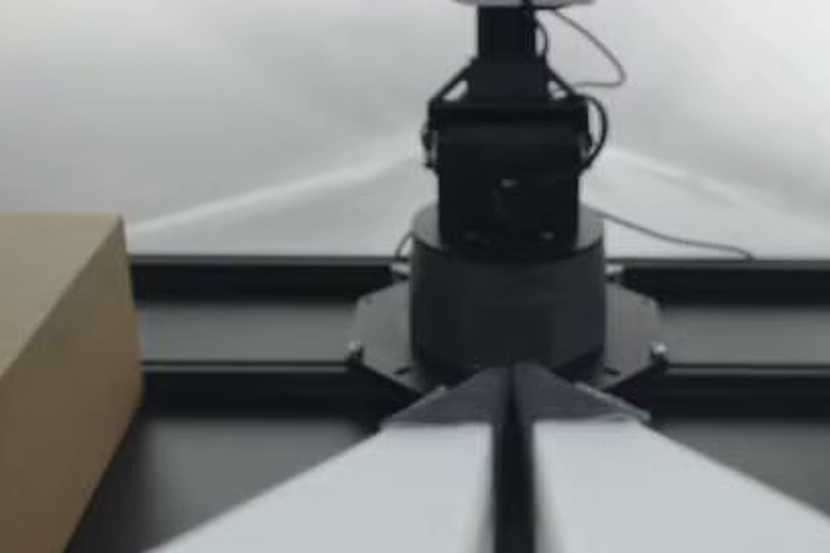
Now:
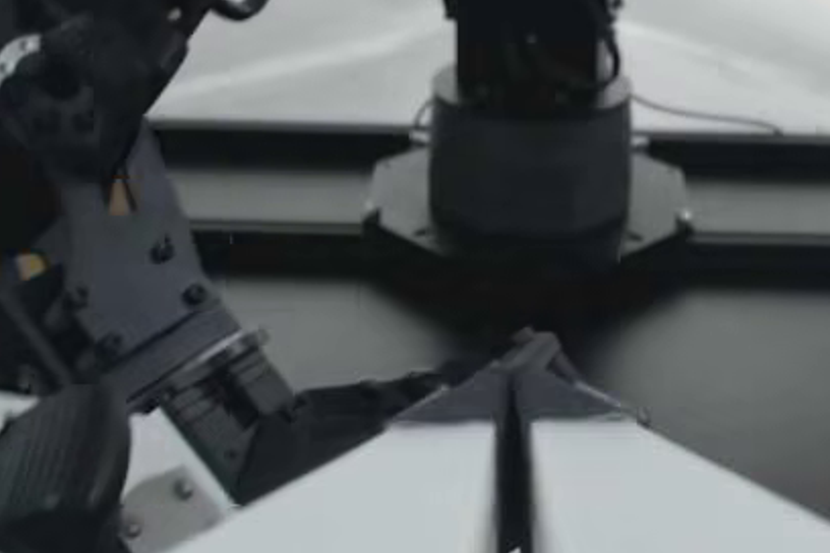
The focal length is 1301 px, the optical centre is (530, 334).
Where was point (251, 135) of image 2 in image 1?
[237, 269]
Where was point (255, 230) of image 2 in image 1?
[241, 371]
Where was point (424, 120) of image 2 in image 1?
[405, 252]
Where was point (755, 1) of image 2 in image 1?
[724, 128]
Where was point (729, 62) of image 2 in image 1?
[701, 186]
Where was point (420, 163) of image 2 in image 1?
[401, 299]
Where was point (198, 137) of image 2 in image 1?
[185, 272]
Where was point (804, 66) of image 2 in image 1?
[773, 189]
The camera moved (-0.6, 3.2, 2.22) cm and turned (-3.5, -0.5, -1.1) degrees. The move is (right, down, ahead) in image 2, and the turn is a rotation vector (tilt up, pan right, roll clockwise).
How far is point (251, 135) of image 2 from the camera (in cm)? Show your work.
Same point in image 1: (237, 269)
Lens distortion: small
Corrected for the turn = (237, 269) rotated by (3.5, 0.5, 1.1) degrees = (250, 184)
Disparity in y = 184 - 135 = 49 px
Pixels from centre = 184 - 334 = -150 px
Depth = (focal length · move down - pixels from centre · move ahead) / disparity = (1301 · 3.2 - (-150) · 2.22) / 49 = (4163.2 - (-333)) / 49 = 4496.2 / 49 = 91.8 cm
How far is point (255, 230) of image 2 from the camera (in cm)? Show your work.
Same point in image 1: (241, 371)
Lens distortion: small
Corrected for the turn = (241, 371) rotated by (3.5, 0.5, 1.1) degrees = (253, 286)
Disparity in y = 286 - 230 = 56 px
Pixels from centre = 286 - 334 = -48 px
Depth = (focal length · move down - pixels from centre · move ahead) / disparity = (1301 · 3.2 - (-48) · 2.22) / 56 = (4163.2 - (-106.56)) / 56 = 4269.76 / 56 = 76.2 cm
